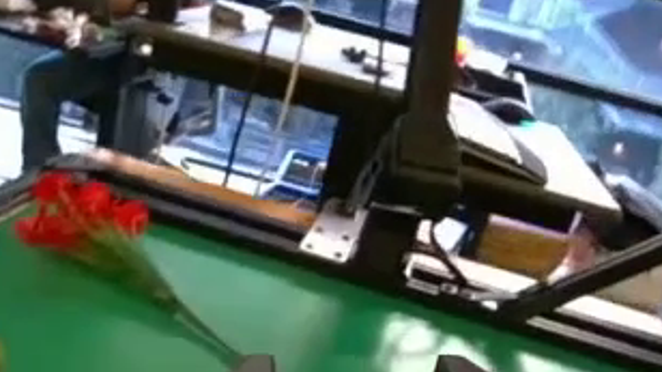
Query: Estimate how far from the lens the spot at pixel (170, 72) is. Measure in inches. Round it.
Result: About 43 inches
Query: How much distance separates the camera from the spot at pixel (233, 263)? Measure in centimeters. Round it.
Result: About 68 centimeters
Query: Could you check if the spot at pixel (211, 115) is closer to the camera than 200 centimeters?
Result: No
